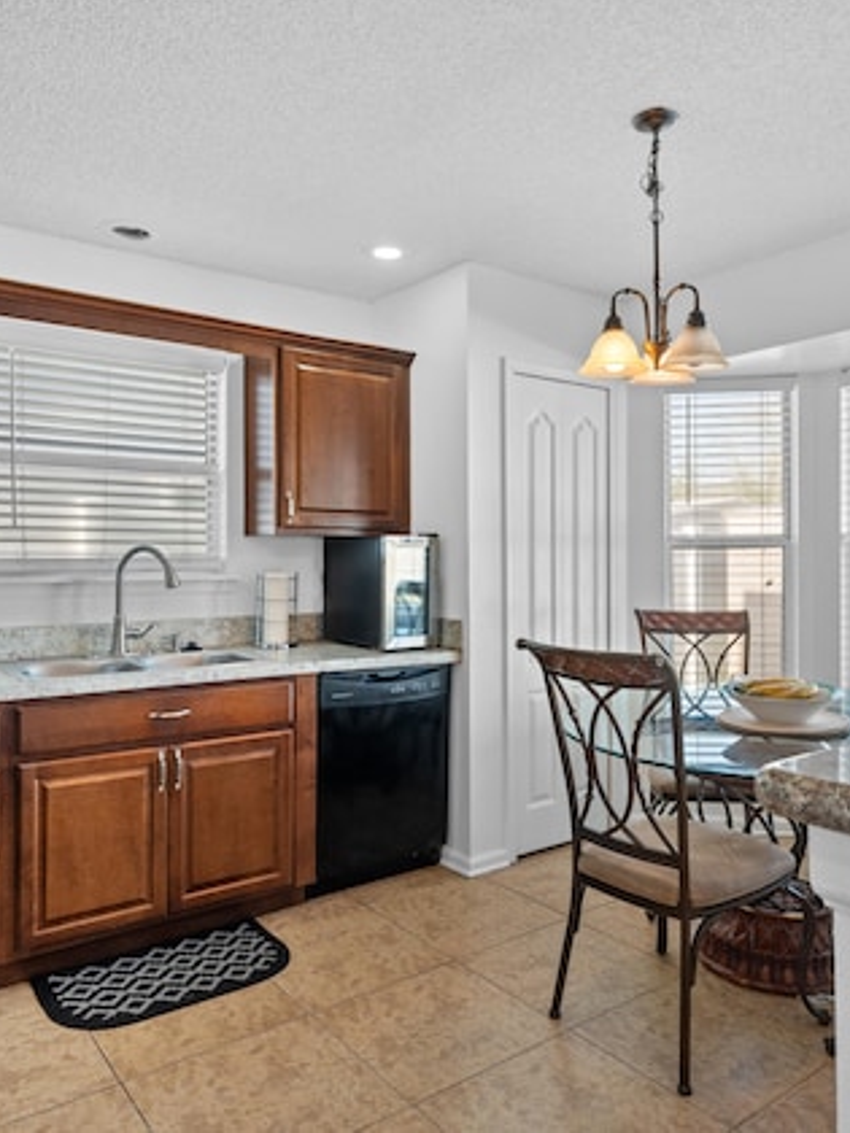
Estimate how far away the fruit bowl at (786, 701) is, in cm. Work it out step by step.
Edge pixels: (730, 698), (830, 698)
Physical size ≈ 27.6 cm
Apparent size = 830 − 730 = 100 px
Focal length ≈ 870 px
Depth = focal length × physical size ÷ apparent size = 870 × 27.6 ÷ 100 = 240.1 cm
